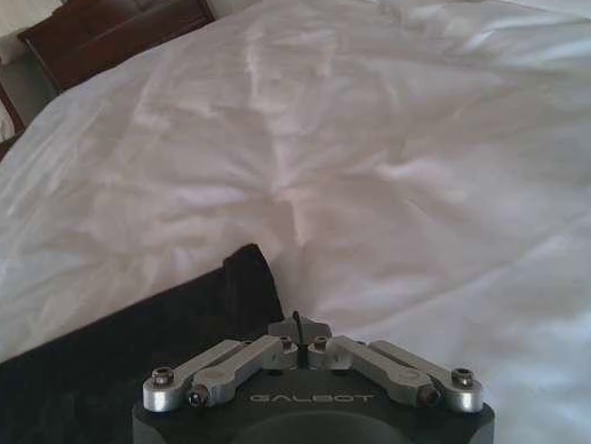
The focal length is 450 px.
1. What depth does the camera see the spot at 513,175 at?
~333 millimetres
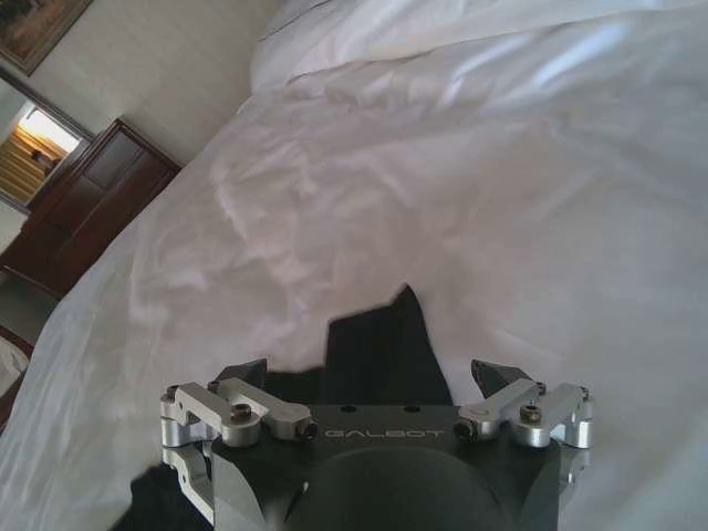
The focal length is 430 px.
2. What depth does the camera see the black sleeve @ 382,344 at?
~307 millimetres
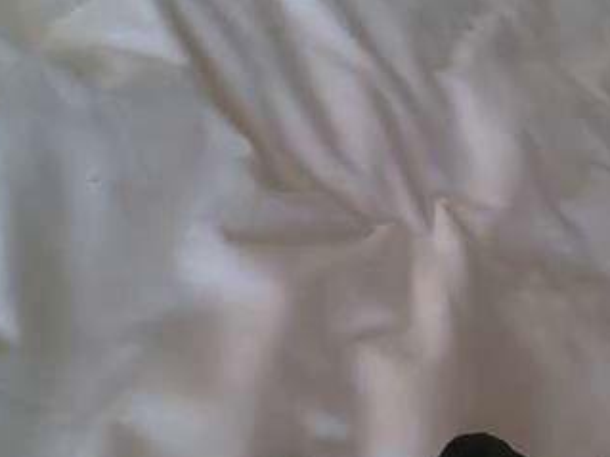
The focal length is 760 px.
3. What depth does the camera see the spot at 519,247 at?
~355 millimetres
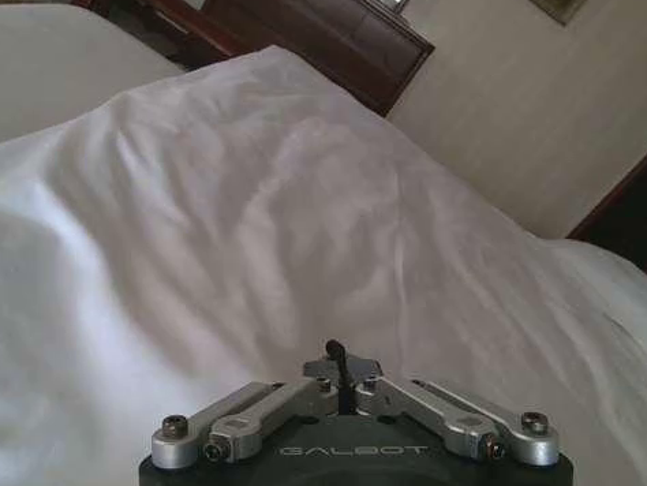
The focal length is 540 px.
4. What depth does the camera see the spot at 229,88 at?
~938 millimetres
